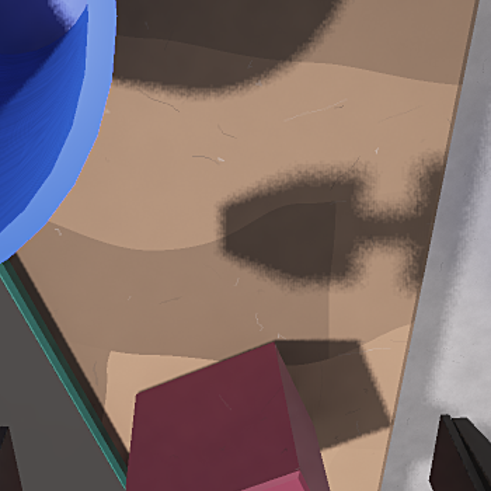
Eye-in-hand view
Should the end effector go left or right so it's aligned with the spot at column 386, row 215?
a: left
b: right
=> b
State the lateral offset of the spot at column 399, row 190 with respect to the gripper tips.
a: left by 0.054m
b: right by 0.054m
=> b
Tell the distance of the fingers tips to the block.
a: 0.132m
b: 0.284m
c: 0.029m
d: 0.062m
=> d
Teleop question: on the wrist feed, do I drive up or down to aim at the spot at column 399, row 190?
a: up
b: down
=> a
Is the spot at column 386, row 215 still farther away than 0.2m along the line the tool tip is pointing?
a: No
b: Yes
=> a
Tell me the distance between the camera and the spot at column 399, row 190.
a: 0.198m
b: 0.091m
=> a
